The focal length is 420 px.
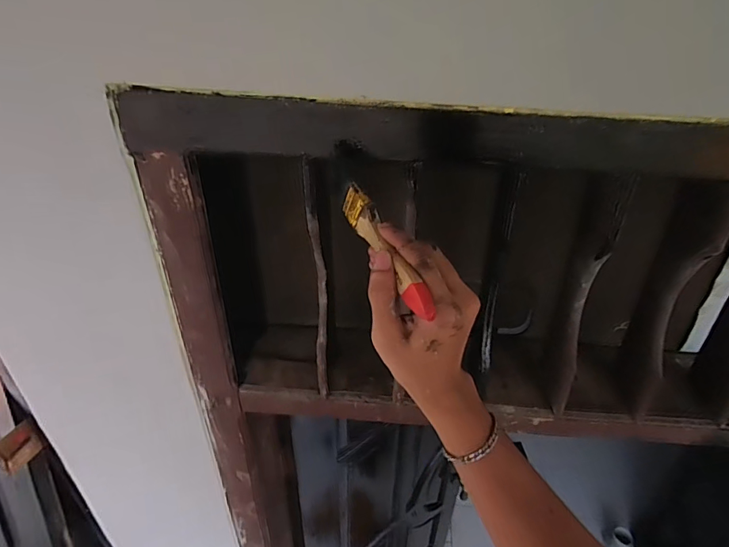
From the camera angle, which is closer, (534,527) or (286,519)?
(534,527)

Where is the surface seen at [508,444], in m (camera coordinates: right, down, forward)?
(0.114, 0.134, 0.328)

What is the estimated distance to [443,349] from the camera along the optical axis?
11.76 inches

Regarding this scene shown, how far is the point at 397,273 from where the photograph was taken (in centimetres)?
29.9

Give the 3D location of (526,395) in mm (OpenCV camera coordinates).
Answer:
(217, 162, 553)

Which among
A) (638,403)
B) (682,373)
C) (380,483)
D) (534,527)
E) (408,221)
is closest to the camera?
(534,527)

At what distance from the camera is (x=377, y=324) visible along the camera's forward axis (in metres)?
0.304

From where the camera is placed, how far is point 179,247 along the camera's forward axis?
456mm

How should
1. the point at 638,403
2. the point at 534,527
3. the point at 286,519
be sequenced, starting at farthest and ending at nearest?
the point at 286,519
the point at 638,403
the point at 534,527

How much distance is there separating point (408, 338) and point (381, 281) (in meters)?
0.045

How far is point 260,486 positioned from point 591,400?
534 millimetres

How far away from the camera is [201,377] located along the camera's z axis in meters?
0.567

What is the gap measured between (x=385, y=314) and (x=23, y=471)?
781 millimetres

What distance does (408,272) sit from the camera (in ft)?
0.953

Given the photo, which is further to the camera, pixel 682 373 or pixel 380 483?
pixel 380 483

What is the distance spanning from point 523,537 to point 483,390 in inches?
10.71

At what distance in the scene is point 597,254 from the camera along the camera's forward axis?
1.381ft

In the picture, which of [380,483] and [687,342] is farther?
[380,483]

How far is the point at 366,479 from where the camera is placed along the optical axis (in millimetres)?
1662

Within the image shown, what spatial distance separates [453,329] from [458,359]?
0.042 metres

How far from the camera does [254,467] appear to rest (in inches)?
26.72

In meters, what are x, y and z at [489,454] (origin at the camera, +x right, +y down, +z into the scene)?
(0.095, 0.136, 0.316)

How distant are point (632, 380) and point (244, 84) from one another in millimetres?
719
